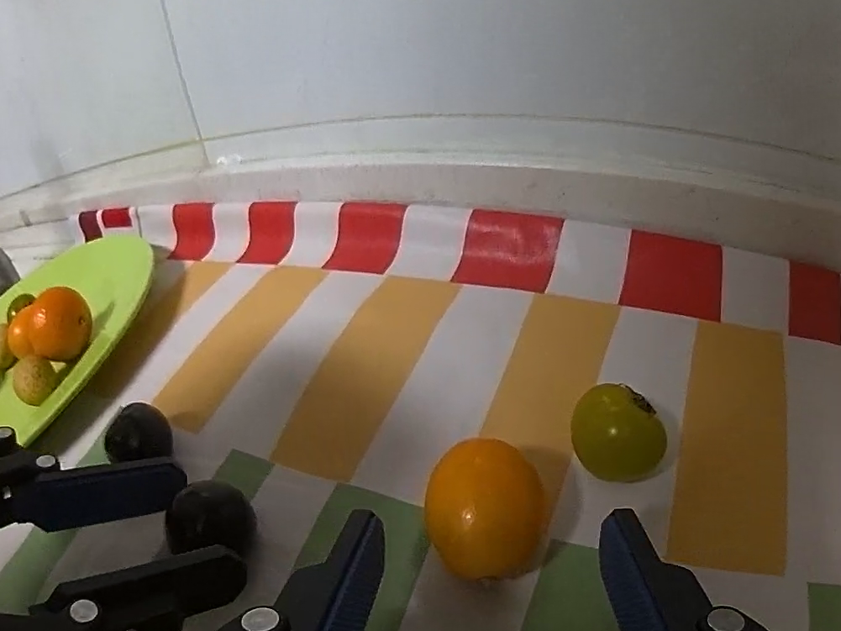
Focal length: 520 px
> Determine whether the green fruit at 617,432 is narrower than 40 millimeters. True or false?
True.
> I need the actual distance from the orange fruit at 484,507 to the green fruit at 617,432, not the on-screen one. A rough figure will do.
44 millimeters.
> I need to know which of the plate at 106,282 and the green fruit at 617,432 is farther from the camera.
The plate.
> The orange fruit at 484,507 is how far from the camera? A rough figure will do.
122 millimeters.
